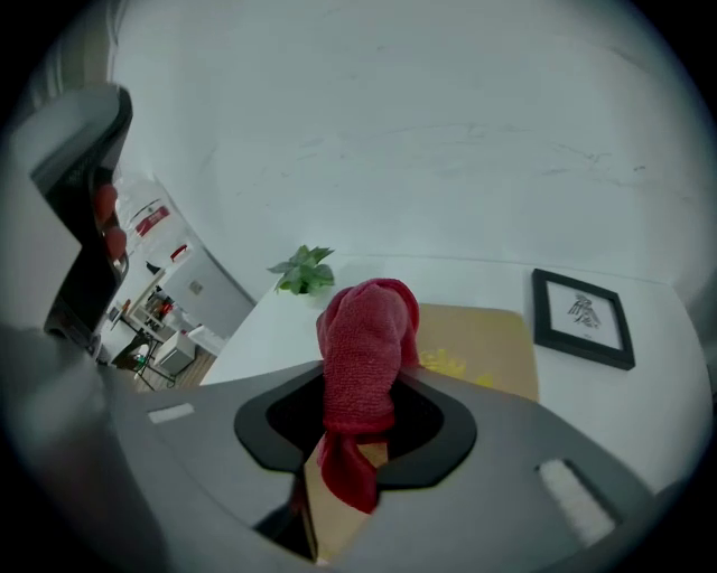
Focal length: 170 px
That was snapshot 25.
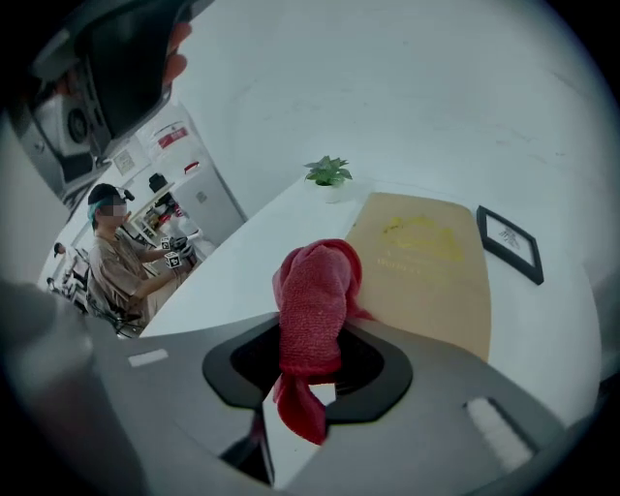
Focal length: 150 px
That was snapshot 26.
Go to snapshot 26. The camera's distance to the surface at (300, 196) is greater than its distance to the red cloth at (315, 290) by 25 centimeters.
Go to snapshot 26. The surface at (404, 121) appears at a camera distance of 20 centimeters.
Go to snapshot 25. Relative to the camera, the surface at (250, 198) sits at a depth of 32 centimeters.
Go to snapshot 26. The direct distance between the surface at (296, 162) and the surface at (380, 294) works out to 44 centimeters.
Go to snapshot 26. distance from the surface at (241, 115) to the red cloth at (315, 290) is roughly 61 centimeters
